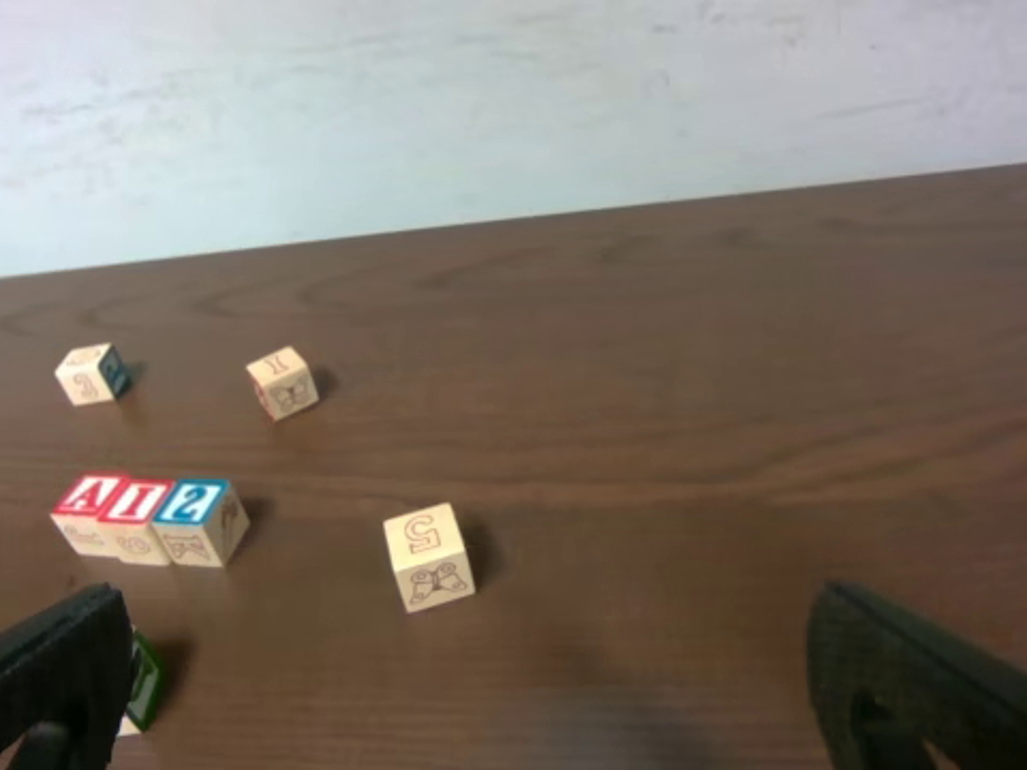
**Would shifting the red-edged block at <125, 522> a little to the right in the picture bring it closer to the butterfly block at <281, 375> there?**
yes

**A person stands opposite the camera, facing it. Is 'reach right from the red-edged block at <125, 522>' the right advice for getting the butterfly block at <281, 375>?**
no

